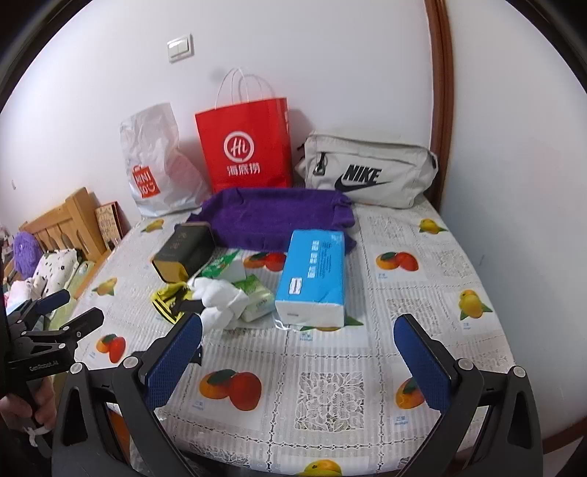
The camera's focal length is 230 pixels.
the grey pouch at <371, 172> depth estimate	51.0cm.
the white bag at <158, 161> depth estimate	47.3cm.
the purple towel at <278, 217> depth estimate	53.0cm.
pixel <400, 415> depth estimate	18.6cm.
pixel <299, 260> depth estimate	32.7cm.
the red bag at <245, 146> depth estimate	52.9cm.
